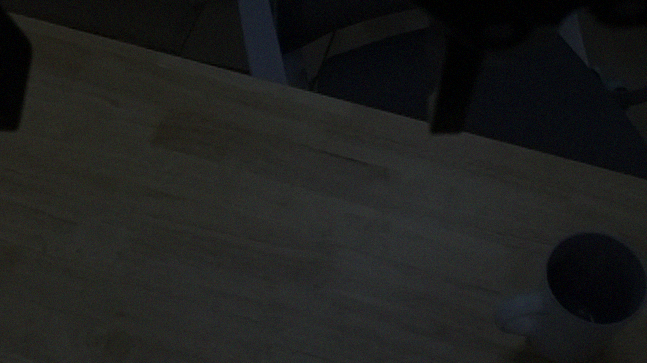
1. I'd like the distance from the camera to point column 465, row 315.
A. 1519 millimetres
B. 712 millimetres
B
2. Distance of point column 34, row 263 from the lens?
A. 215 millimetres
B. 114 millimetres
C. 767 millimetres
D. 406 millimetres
C
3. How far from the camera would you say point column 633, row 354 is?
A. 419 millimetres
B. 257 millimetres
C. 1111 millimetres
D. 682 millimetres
D
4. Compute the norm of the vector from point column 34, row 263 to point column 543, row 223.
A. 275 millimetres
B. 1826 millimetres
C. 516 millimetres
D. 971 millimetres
C
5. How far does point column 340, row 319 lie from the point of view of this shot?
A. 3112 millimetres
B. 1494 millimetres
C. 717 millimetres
C
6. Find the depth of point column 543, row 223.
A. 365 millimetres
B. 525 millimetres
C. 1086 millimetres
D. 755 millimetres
D
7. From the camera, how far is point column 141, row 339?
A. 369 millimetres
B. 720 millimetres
B
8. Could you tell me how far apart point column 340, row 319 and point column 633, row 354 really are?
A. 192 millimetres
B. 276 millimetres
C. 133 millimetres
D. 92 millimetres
B
